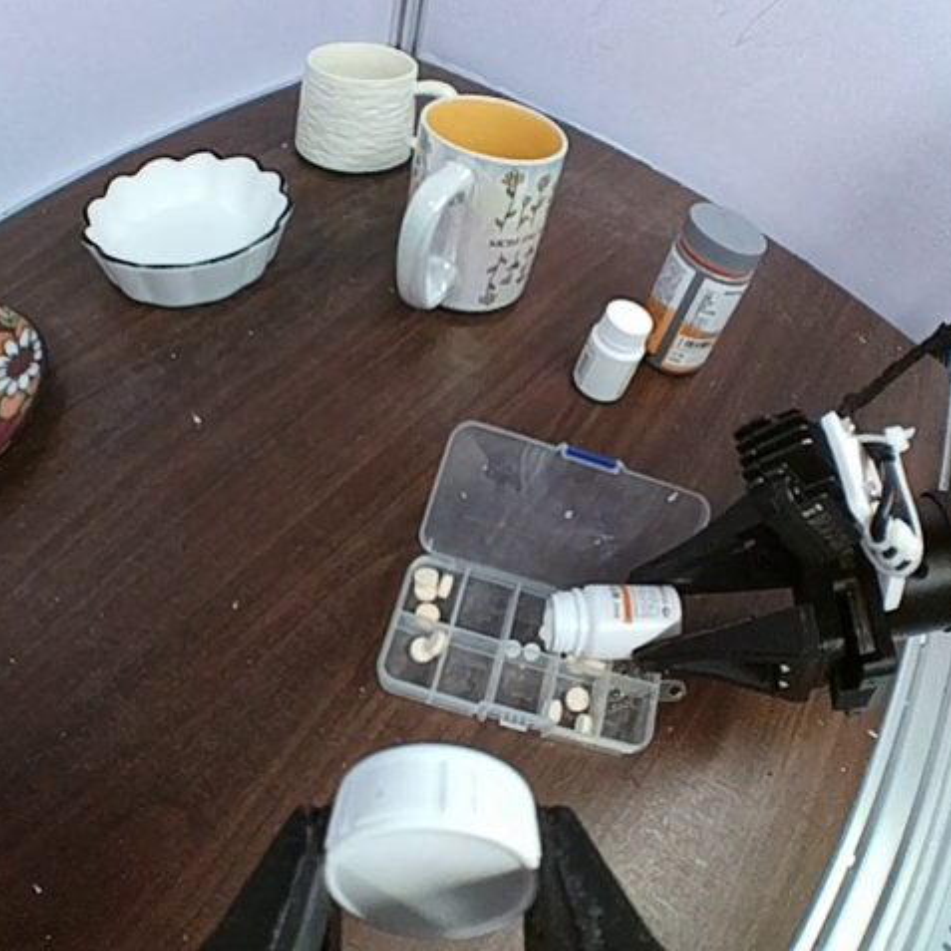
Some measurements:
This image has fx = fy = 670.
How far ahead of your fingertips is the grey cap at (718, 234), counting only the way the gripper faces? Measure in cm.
approximately 31 cm
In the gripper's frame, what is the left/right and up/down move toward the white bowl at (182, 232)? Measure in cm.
left by 18 cm / up by 8 cm
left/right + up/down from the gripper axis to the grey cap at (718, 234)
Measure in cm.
right by 17 cm / up by 8 cm
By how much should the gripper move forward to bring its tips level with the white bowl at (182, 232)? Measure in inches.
approximately 16 in
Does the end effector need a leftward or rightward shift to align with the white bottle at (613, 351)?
right
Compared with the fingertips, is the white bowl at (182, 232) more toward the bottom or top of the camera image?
top
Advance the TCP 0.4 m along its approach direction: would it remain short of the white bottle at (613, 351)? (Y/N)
N
